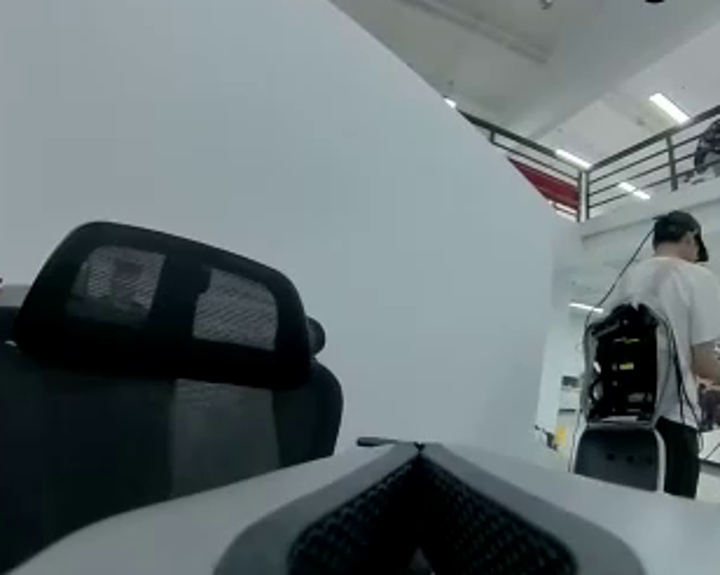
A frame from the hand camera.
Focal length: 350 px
**Question:** Quick one: depth of the spot at [412, 267] (m)?
**Answer:** 1.66

**Question:** How far is the spot at [375, 234] from me, looking through this camera (m)?
**Answer:** 1.62

**Question:** Of the spot at [204, 97] and the spot at [632, 122], which is a longer way from the camera?
**Answer:** spot at [632, 122]

**Question:** Okay, the spot at [204, 414] versus the spot at [209, 190]: which one's closer to the camera?
**Answer:** spot at [204, 414]

**Question:** Give me the direct distance from the spot at [412, 267] to the spot at [204, 97]. I need it in m.
**Answer:** 1.28

